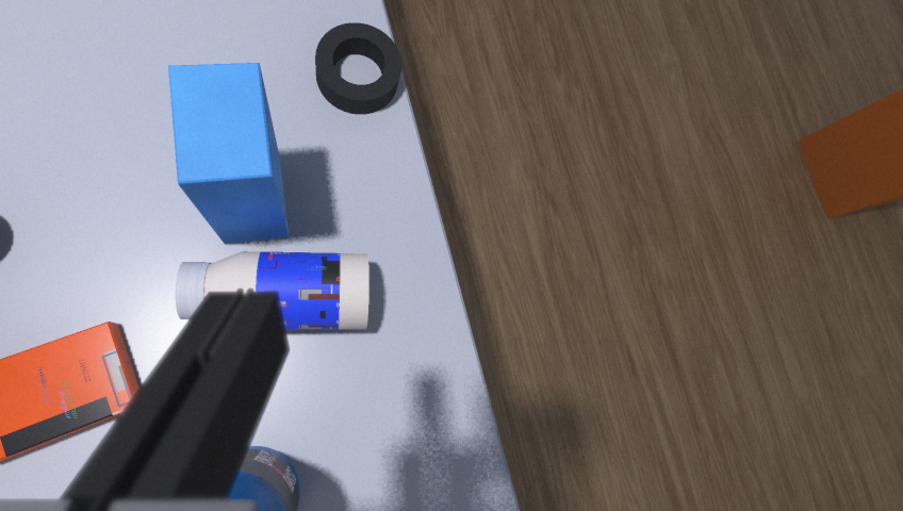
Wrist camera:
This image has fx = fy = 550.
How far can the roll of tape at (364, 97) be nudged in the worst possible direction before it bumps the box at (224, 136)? about 4.8cm
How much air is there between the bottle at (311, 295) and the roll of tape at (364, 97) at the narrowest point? about 9.6cm
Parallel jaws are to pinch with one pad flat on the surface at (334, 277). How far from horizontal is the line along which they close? about 78°
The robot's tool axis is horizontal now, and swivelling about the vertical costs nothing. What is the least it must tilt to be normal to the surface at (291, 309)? about 55°
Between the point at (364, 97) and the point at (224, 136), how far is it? about 12.7cm
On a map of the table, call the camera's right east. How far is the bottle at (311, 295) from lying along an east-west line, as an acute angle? about 2°
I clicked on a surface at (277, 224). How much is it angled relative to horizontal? about 90°
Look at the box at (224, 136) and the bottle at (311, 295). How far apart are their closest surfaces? about 1.1cm
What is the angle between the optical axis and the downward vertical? about 17°
